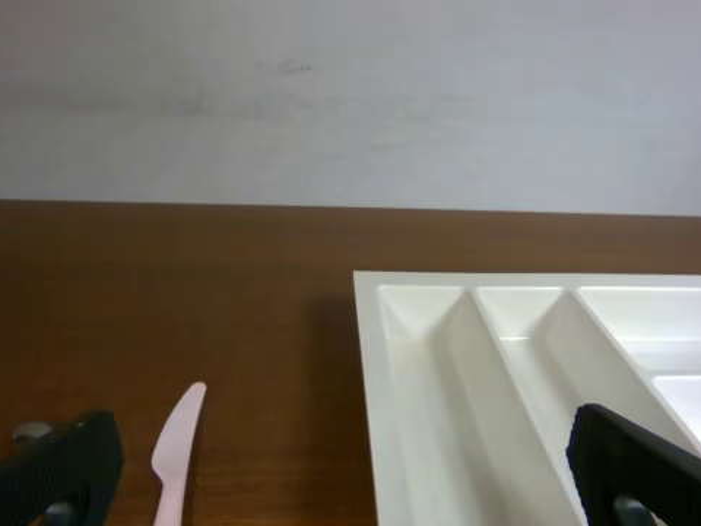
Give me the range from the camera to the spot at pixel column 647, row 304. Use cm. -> 39.1
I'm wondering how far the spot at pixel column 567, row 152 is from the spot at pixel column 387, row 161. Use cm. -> 22.9
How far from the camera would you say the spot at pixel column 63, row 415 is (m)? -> 0.302
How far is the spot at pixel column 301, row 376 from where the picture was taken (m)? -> 0.343
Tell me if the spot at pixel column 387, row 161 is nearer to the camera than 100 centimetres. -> Yep.
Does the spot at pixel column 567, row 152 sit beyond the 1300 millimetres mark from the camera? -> Nope.
